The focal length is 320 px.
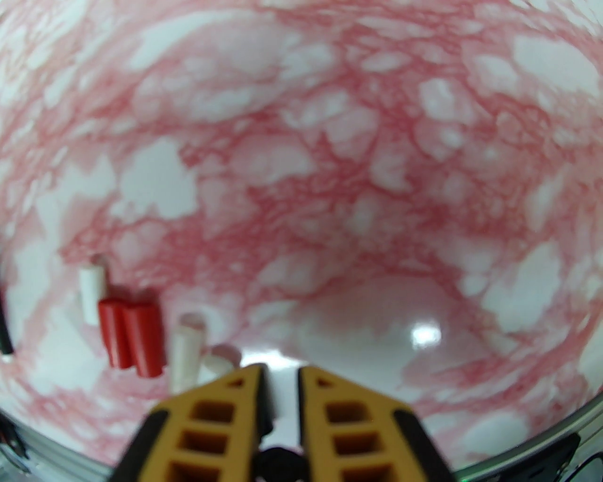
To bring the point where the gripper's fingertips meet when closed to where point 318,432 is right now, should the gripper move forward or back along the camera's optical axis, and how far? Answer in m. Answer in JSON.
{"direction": "back", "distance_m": 0.036}

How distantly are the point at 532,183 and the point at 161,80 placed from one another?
0.634 feet

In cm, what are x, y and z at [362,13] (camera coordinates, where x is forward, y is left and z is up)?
(12.3, -3.9, 10.5)

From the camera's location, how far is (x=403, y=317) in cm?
12.4

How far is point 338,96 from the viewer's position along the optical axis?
12.7 cm

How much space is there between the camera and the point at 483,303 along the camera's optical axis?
0.116 metres

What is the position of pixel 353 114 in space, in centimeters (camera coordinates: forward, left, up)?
(12.6, -3.0, 4.8)

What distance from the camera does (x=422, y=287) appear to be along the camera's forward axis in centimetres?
12.2

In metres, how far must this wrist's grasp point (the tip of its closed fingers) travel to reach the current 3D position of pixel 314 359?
0.044

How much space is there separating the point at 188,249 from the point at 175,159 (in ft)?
0.142

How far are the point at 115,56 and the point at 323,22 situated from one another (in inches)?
5.00

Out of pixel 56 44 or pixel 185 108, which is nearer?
pixel 185 108

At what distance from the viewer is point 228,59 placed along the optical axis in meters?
0.137

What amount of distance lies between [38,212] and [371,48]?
22.7cm

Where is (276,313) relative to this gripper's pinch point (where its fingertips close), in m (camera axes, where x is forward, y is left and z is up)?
(0.044, 0.005, 0.011)

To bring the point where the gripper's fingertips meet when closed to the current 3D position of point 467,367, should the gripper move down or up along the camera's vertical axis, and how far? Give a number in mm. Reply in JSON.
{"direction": "down", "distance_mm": 18}

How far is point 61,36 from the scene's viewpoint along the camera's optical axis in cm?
16.6

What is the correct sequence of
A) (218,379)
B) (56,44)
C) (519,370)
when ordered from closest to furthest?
1. (218,379)
2. (519,370)
3. (56,44)

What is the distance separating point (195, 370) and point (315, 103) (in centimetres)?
13.6

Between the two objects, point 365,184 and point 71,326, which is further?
point 71,326

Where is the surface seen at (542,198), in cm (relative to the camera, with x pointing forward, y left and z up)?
(10.8, -12.4, 1.3)

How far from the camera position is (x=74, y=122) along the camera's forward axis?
0.158m

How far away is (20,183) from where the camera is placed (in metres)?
0.172

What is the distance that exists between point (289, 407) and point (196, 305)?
0.068 meters

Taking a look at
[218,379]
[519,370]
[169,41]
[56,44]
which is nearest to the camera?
[218,379]

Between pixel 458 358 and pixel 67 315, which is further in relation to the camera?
pixel 67 315

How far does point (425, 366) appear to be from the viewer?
0.122 m
